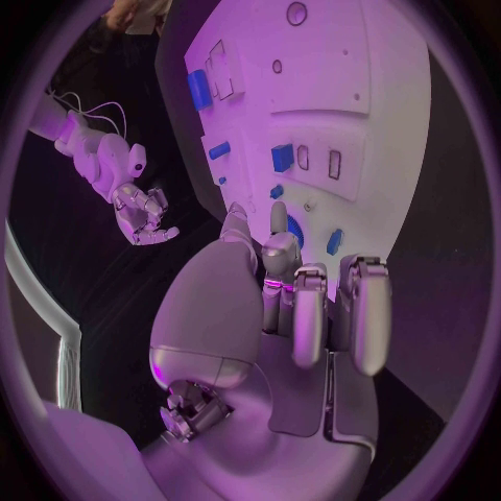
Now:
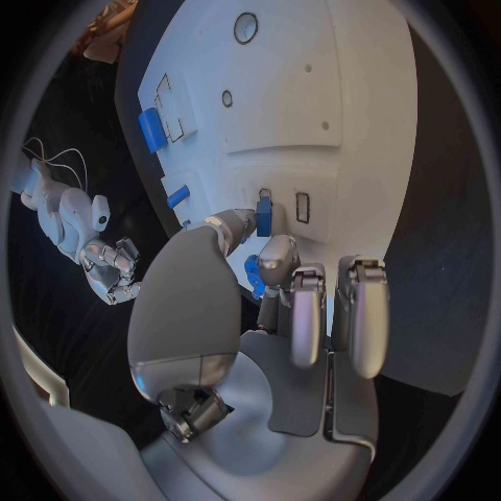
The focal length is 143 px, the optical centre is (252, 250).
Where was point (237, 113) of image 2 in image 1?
[285, 79]
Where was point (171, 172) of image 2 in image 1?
[213, 130]
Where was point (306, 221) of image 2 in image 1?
[336, 178]
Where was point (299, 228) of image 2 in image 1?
[329, 183]
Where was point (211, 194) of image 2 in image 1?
[250, 151]
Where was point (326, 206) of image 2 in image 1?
[354, 164]
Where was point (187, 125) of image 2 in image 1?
[236, 86]
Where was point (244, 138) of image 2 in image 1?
[289, 100]
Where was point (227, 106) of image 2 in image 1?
[276, 73]
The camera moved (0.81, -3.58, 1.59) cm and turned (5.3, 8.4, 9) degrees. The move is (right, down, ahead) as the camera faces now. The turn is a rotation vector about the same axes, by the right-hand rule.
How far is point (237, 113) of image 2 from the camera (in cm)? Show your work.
Match in image 1: (285, 79)
Lens distortion: too large to triangulate
Depth by eye ≈ 9.7 cm
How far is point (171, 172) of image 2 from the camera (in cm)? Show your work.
Match in image 1: (213, 130)
Lens distortion: too large to triangulate
Depth by eye ≈ 22.6 cm
